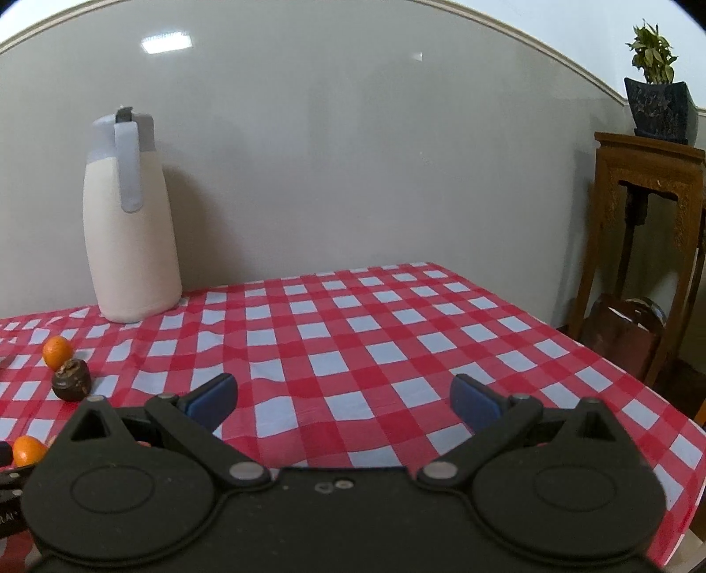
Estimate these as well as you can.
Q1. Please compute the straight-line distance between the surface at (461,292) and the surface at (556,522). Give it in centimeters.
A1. About 43.0cm apart.

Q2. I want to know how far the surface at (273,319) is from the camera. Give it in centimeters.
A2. Around 37.3cm.

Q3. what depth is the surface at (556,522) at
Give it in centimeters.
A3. Looks like 3.6cm.

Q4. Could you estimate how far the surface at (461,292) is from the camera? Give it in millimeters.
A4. Looks like 443mm.

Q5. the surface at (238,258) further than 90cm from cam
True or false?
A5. false

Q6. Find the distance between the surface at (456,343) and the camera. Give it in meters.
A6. Close to 0.318m.

